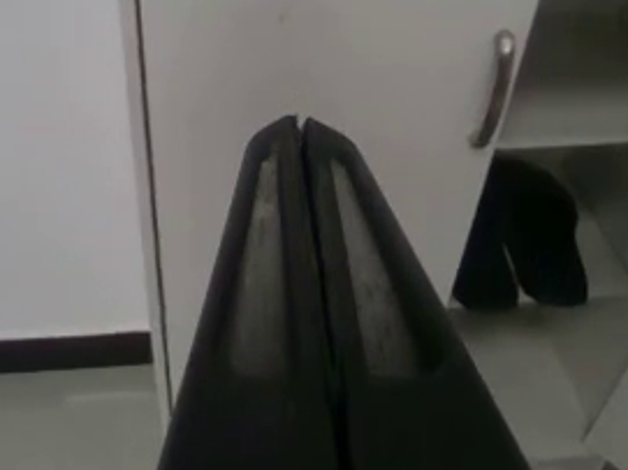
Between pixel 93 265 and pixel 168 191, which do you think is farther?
pixel 93 265

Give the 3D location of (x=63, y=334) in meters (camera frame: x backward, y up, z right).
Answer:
(-1.028, -0.136, -0.345)

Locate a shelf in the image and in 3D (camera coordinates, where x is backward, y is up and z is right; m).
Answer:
[612,107], at (-0.668, 0.110, 0.252)

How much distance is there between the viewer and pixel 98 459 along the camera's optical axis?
997mm

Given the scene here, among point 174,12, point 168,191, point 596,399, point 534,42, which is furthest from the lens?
point 596,399

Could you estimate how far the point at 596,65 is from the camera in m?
0.729

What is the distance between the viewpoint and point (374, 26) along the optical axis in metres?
0.446

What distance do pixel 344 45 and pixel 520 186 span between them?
47.6 cm

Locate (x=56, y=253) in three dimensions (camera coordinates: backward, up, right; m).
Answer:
(-0.920, -0.022, -0.319)

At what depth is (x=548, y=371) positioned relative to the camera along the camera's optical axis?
995 millimetres

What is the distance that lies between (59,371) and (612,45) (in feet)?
2.681

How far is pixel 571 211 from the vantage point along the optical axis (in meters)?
0.851

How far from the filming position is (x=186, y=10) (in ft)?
1.341

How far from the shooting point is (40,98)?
75.5 cm

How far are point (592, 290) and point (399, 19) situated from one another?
0.480m

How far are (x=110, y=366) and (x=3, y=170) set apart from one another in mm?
376

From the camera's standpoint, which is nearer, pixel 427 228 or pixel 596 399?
pixel 427 228

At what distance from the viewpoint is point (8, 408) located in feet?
3.365
